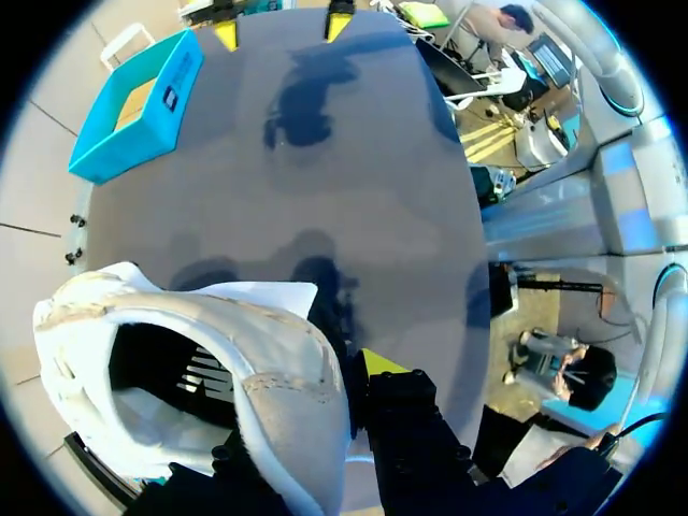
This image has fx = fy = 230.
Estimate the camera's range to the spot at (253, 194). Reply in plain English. Looks like 36.5 centimetres.
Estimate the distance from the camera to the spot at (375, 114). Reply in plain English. 40.3 centimetres from the camera.
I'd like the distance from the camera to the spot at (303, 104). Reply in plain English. About 38.5 centimetres from the camera.
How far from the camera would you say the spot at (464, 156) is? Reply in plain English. Looks like 42.5 centimetres.
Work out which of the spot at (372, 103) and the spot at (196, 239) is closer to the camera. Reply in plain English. The spot at (196, 239).
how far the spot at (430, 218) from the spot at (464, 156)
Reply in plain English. roughly 19.8 centimetres
